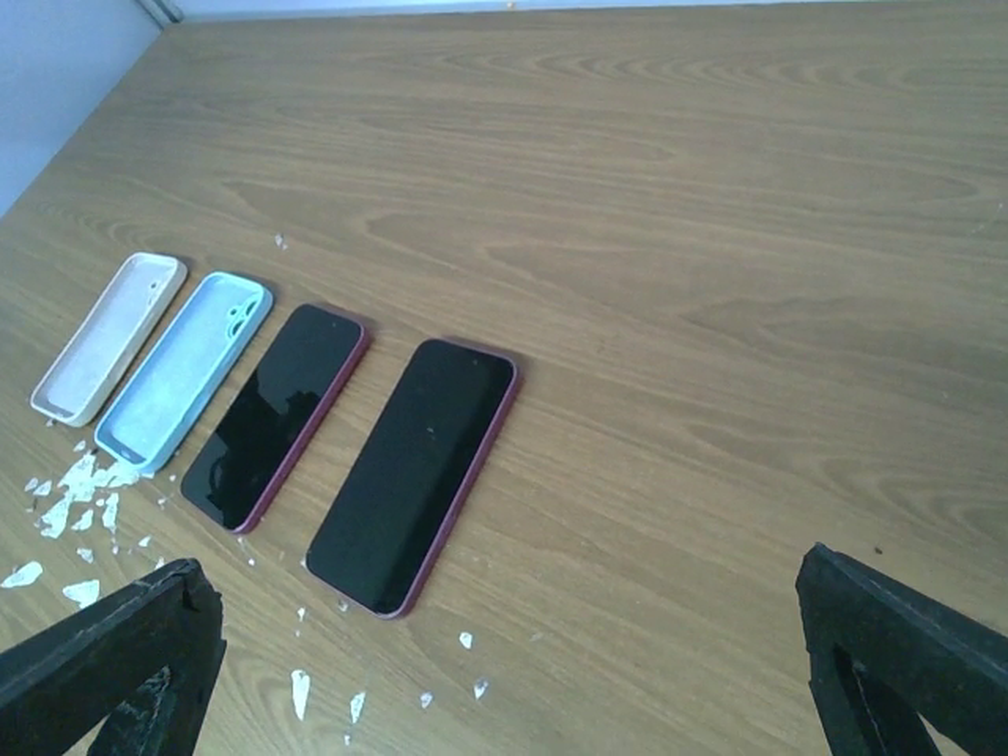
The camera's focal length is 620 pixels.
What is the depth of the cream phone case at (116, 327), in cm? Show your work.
Actual size ≈ 15.3 cm
Edges: (53, 417), (167, 256)
Size in pixels = √((167 - 53)² + (417 - 256)²) = 197 px
Distance from the camera = focal length · actual size / size in pixels = 620 · 15.3 / 197 = 48.2 cm
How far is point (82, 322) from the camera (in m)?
0.530
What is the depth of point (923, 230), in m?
0.291
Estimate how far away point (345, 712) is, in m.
0.288
